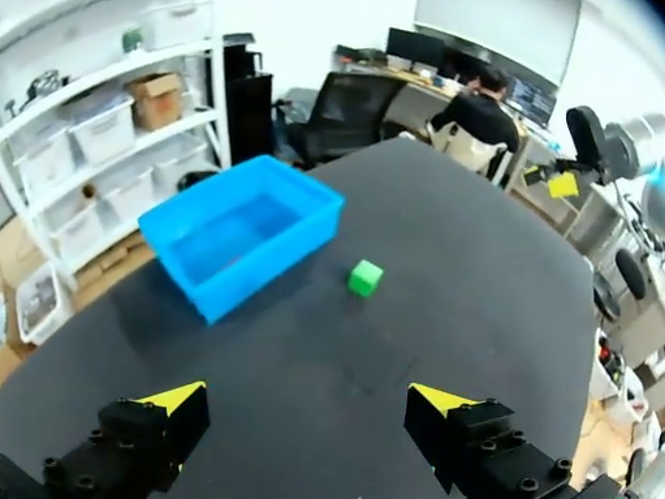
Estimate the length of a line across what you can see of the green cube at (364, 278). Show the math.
Actual size ≈ 4.2 cm
Edges: (356, 294), (372, 264)
Size in pixels = √((372 − 356)² + (294 − 264)²) = 34 px
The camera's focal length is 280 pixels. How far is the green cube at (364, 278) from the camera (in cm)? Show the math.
Depth = focal length × actual size / size in pixels = 280 × 4.2 / 34 = 34.6 cm
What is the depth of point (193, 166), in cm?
130.5
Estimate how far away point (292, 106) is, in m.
1.45
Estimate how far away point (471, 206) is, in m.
0.50
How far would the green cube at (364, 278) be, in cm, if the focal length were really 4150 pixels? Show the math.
Depth = focal length × actual size / size in pixels = 4150 × 4.2 / 34 = 512.6 cm
